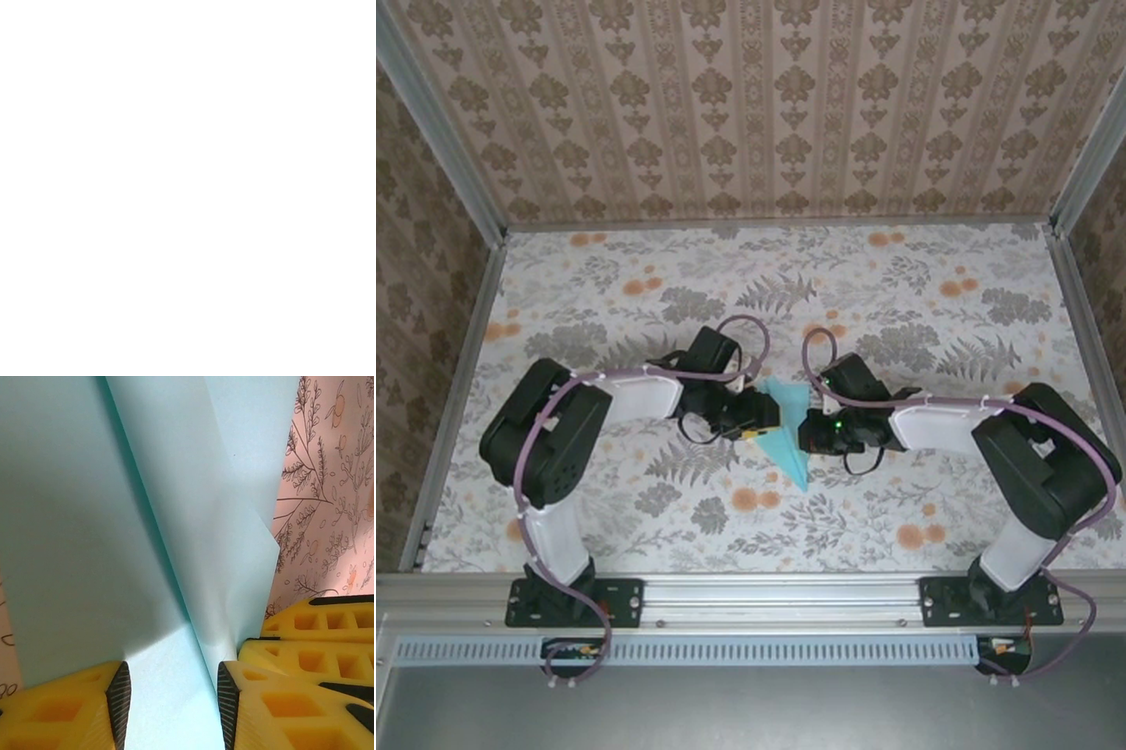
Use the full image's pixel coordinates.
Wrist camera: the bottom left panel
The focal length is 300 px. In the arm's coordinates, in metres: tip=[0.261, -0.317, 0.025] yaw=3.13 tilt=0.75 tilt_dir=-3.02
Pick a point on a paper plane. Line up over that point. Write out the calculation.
Paper plane: pixel (110, 532)
Where the gripper would land: (150, 658)
Error right in the picture ≈ -0.012 m
Error up in the picture ≈ 0.046 m
Picture right, in the arm's axes = (cos(yaw), sin(yaw)) = (cos(3.13), sin(3.13)) = (-1.000, 0.012)
Picture up, in the arm's axes = (-sin(yaw), cos(yaw)) = (-0.012, -1.000)
Move = error right × picture right + error up × picture up = -0.012 × (-1.000, 0.012) + 0.046 × (-0.012, -1.000) = (0.011, -0.046) m
Goal = tip + move = (0.261, -0.317) + (0.011, -0.046) = (0.272, -0.363) m
Distance to move = √(0.011² + (-0.046)²) = 0.047 m
Lined up already (within 0.02 m)? 0.047 ≥ 0.02, so no
